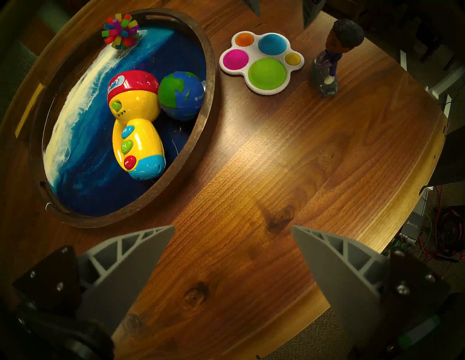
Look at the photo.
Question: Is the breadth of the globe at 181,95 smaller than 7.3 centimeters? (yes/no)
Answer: Yes.

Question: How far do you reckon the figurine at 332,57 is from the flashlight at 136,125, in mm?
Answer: Approximately 282 millimeters.

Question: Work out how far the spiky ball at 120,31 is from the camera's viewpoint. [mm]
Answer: 261 millimeters.

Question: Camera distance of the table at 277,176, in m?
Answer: 0.255 meters, roughly.

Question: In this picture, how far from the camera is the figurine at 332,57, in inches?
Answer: Depth: 8.4 inches.

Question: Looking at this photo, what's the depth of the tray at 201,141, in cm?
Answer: 24.1 centimeters or so.

